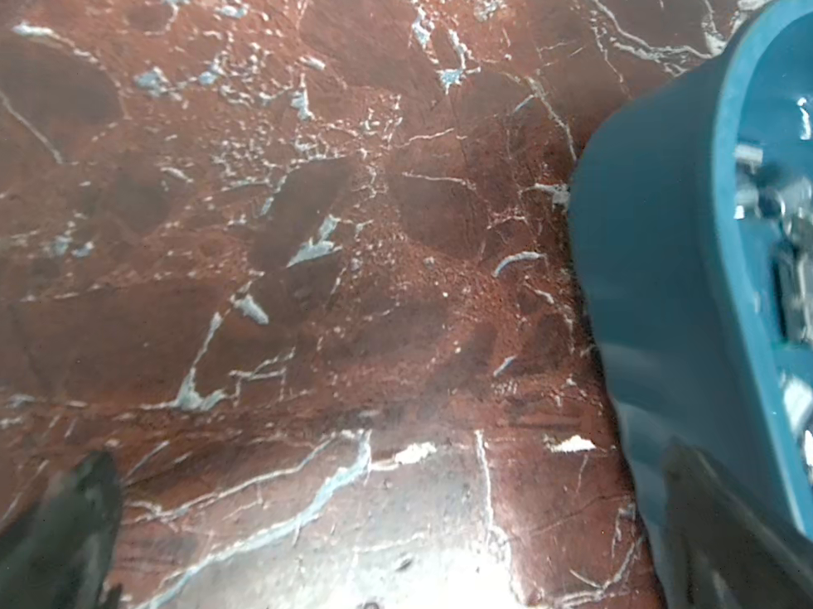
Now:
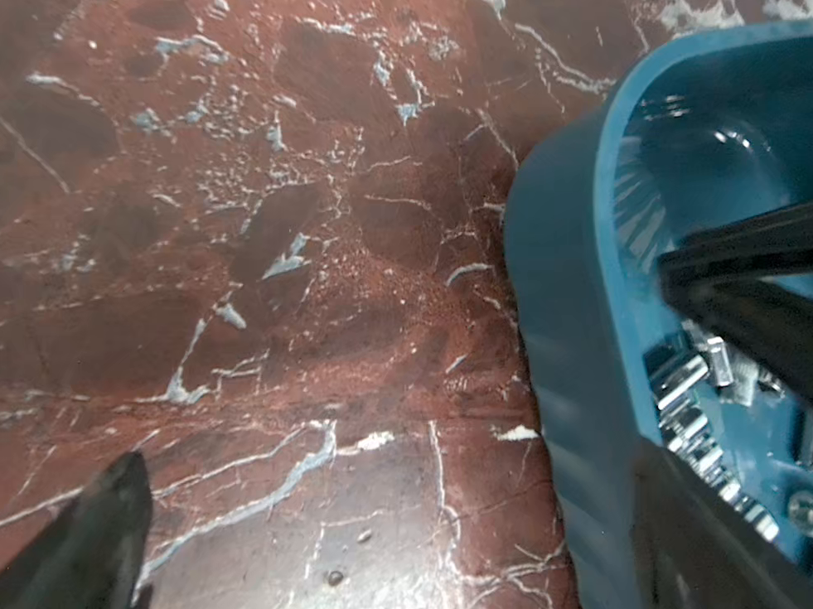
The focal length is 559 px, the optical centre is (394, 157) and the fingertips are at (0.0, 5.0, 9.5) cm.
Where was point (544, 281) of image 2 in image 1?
[617, 267]
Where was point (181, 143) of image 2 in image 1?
[194, 109]
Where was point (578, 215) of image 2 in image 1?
[687, 183]
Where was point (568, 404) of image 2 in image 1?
[632, 409]
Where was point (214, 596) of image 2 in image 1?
out of view
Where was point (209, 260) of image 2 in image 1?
[226, 245]
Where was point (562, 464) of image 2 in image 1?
[640, 476]
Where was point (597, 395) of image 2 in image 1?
[694, 396]
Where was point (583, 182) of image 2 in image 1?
[694, 146]
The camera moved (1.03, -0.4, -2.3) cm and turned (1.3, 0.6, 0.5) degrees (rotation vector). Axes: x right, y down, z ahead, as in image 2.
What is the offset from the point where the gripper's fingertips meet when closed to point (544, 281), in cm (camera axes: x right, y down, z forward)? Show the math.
Same point in image 1: (617, 267)
Lens distortion: small
Without the rotation = (617, 267) rotated by (-1.3, -0.6, -0.5) degrees = (612, 278)
Shift in x = 612 - 544 = 68 px
Pixels from centre = 612 - 394 = 218 px
Depth = (focal length * move right - pixels from centre * move ahead) / shift = (559 * 1.03 - 218 * (-2.3)) / 68 = (575.77 - (-501.4)) / 68 = 1077.17 / 68 = 15.8 cm
Right of the camera ~ 4.3 cm
Down from the camera ~ 3.3 cm
Offset = (right, down, depth) - fingertips = (4.3, 3.3, 15.8) - (0.0, 5.0, 9.5) = (4.3, -1.7, 6.3) cm
Between the fingers? no
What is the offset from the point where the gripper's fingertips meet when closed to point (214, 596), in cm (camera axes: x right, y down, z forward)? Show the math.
Same point in image 1: out of view, so can't triangulate
Depth ~ 14.4 cm
Right of the camera ~ -4.7 cm
Down from the camera ~ 10.6 cm
Offset = (right, down, depth) - fingertips = (-4.7, 10.6, 14.4) - (0.0, 5.0, 9.5) = (-4.7, 5.6, 4.9) cm
Between the fingers? no
